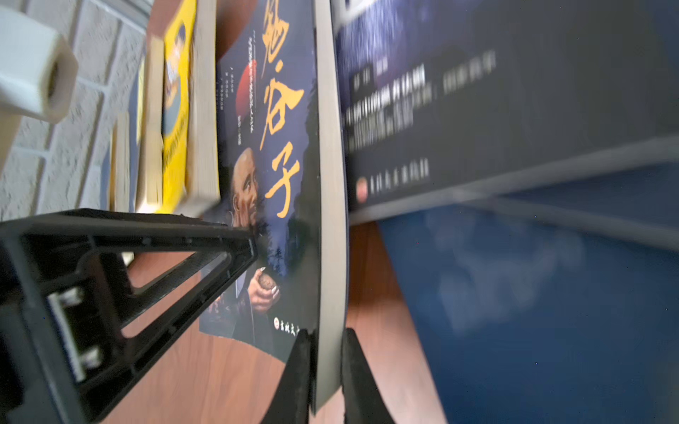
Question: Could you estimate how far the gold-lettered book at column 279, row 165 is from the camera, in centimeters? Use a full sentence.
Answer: The estimated depth of the gold-lettered book at column 279, row 165 from the camera is 14.2cm.

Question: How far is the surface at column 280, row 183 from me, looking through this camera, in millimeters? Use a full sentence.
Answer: Along the camera's viewing axis, the surface at column 280, row 183 is 140mm out.

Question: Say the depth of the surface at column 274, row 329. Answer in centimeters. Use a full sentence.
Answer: The camera sees the surface at column 274, row 329 at a depth of 14.3cm.

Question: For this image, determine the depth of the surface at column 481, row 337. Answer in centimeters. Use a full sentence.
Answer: The surface at column 481, row 337 has a depth from the camera of 9.1cm.

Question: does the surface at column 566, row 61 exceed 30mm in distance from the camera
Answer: yes

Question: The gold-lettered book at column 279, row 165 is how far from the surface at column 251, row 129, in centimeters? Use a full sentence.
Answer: The gold-lettered book at column 279, row 165 lies at a distance from the surface at column 251, row 129 of about 4.5cm.

